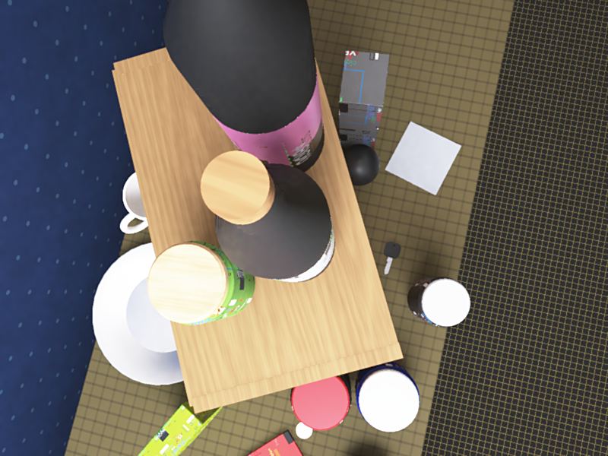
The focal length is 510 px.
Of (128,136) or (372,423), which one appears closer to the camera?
(128,136)

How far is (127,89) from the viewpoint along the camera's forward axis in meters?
0.551

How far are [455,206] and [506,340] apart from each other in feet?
3.170

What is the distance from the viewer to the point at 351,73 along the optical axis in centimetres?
64.8

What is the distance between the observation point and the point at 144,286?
0.846 m

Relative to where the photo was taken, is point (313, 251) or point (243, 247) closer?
point (243, 247)

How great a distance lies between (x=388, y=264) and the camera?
0.820 m

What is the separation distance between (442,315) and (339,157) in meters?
0.275

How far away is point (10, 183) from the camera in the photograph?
767 millimetres

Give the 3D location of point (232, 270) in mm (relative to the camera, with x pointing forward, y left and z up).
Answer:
(414, 58, -35)

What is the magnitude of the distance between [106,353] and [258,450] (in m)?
0.289

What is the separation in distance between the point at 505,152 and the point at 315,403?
4.206 ft

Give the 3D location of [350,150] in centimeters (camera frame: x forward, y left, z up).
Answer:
(79.1, -7.2, 12.1)

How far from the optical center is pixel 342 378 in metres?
0.714

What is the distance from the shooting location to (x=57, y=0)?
77.9cm

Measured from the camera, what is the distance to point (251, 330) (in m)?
0.511

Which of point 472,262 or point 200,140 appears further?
point 472,262
